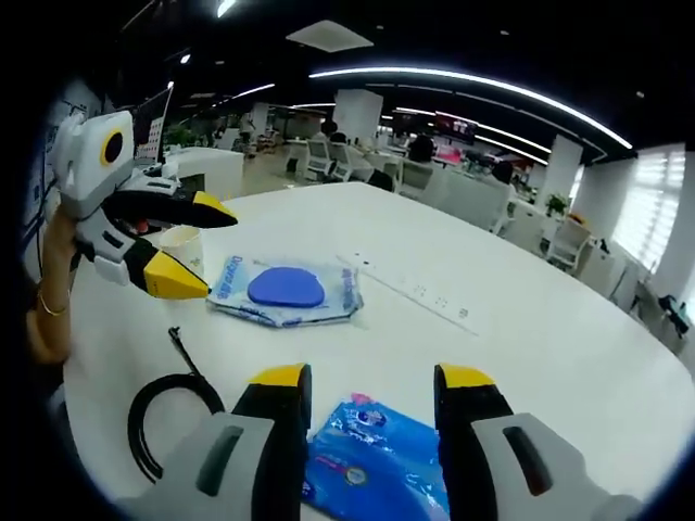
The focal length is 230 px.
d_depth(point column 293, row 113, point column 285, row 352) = 423.0 cm
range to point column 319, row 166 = 333.7 cm
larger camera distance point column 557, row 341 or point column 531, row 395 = point column 557, row 341
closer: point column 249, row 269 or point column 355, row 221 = point column 249, row 269
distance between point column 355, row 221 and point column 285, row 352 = 43.3 cm
